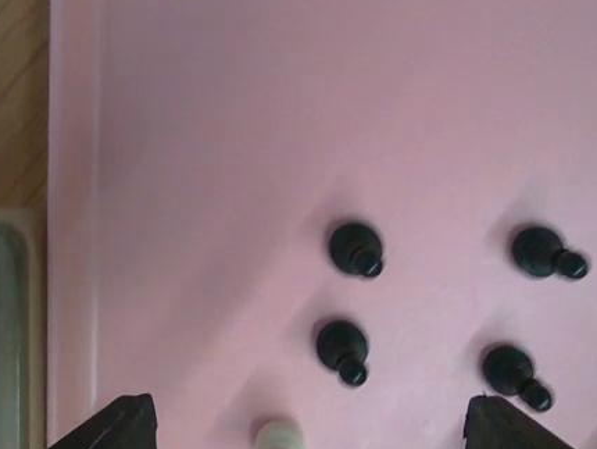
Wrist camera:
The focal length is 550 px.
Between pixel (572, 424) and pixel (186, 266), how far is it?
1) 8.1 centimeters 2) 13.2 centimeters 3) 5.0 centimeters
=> 2
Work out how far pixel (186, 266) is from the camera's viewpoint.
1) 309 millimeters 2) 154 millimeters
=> 2
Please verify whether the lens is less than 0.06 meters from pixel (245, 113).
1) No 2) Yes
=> 1
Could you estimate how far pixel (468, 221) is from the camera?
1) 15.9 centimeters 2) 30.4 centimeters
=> 1
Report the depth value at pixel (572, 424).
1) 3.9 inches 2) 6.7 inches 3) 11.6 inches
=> 2
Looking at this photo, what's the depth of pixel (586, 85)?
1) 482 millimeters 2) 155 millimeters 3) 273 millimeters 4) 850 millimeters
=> 2
